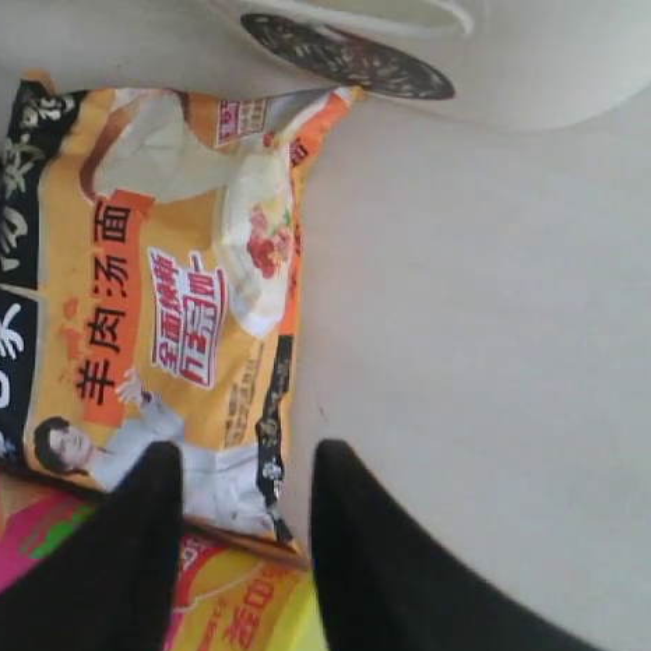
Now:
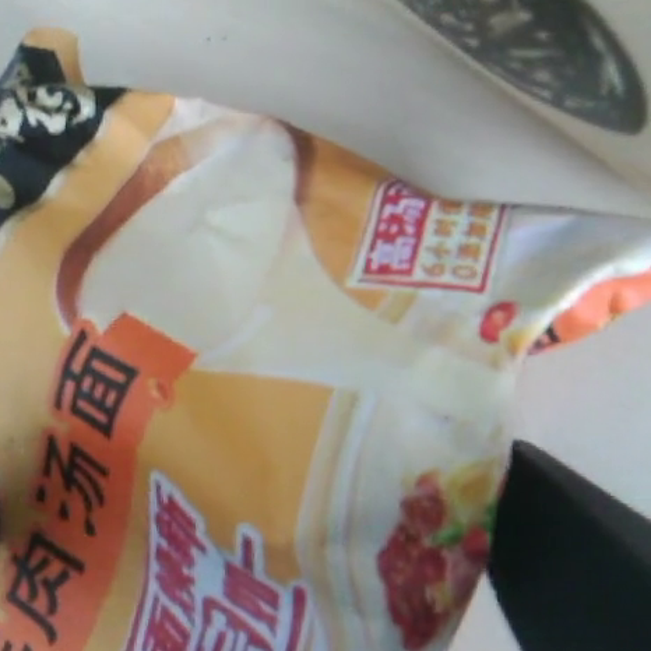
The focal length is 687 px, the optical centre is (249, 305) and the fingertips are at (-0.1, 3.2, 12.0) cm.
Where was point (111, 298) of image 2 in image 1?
[108, 185]
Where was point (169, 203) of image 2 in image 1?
[125, 140]
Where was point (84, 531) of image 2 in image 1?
[121, 296]
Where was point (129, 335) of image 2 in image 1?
[122, 197]
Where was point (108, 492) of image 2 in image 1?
[129, 270]
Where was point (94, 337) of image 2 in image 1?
[106, 201]
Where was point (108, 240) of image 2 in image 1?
[102, 159]
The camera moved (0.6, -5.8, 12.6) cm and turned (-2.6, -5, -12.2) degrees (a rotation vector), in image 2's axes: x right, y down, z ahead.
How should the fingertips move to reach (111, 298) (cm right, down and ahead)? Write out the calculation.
In image 1: (108, 185)
Lens distortion: small
With the camera's turn undone = (108, 185) rotated by (2.6, 5, 12.2) degrees = (200, 134)
Shift in y = 134 - 298 = -164 px
Pixels from centre = 134 - 305 = -171 px
Depth = (focal length × move down - pixels from centre × move ahead) / shift = (687 × (-5.8) - (-171) × 12.6) / (-164) = (-3984.6 - (-2154.6)) / (-164) = -1830 / (-164) = 11.2 cm
Right of the camera = (x - centre x) × depth / focal length = (111 - 249) × 11.2 / 687 = -2.2 cm
Down from the camera = (y - centre y) × depth / focal length = (298 - 305) × 11.2 / 687 = -0.1 cm
From the fingertips = (right, down, depth) - fingertips = (-2.2, -0.1, 11.2) - (-0.1, 3.2, 12.0) = (-2.1, -3.3, -0.8) cm
Between the fingers? no
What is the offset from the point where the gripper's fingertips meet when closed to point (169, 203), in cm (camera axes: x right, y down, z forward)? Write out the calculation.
In image 1: (125, 140)
Lens distortion: small
With the camera's turn undone = (125, 140) rotated by (2.6, 5, 12.2) degrees = (225, 92)
Shift in y = 92 - 203 = -111 px
Pixels from centre = 92 - 305 = -213 px
Depth = (focal length × move down - pixels from centre × move ahead) / shift = (687 × (-5.8) - (-213) × 12.6) / (-111) = (-3984.6 - (-2683.8)) / (-111) = -1300.8 / (-111) = 11.7 cm
Right of the camera = (x - centre x) × depth / focal length = (169 - 249) × 11.7 / 687 = -1.4 cm
Down from the camera = (y - centre y) × depth / focal length = (203 - 305) × 11.7 / 687 = -1.7 cm
From the fingertips = (right, down, depth) - fingertips = (-1.4, -1.7, 11.7) - (-0.1, 3.2, 12.0) = (-1.3, -4.9, -0.3) cm
Between the fingers? no
